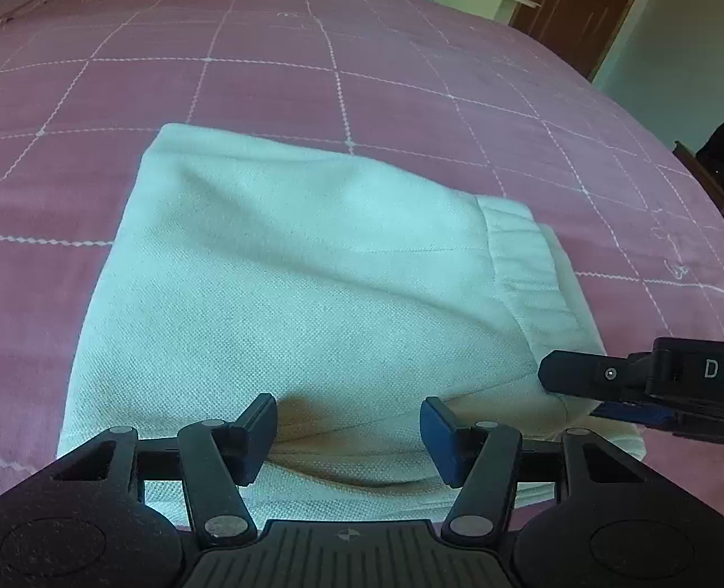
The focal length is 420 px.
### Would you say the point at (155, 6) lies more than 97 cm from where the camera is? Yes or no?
No

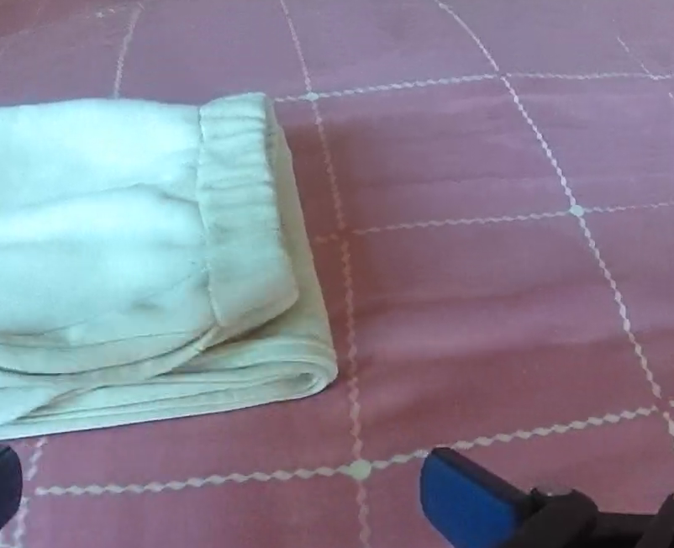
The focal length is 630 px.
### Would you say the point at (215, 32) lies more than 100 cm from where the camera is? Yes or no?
No

